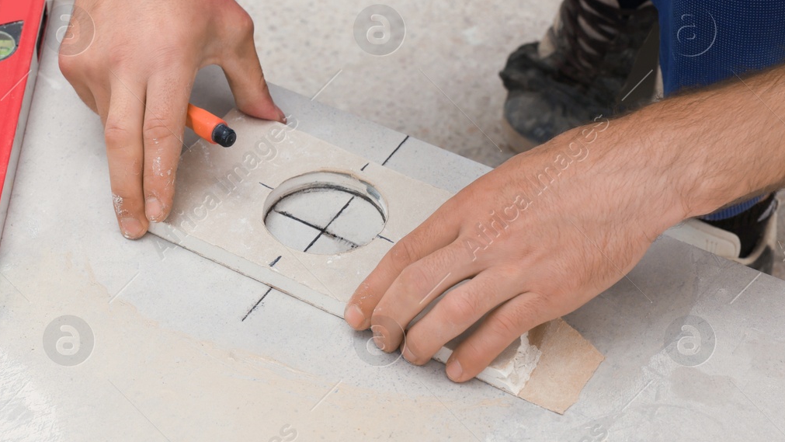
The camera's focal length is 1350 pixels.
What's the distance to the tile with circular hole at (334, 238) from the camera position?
76.4 centimetres.
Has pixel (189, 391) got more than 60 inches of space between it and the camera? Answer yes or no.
No.
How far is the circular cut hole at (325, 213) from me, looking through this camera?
77.7 centimetres.
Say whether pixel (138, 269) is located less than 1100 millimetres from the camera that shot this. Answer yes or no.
Yes.
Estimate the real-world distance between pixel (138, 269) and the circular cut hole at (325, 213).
11.4 centimetres.
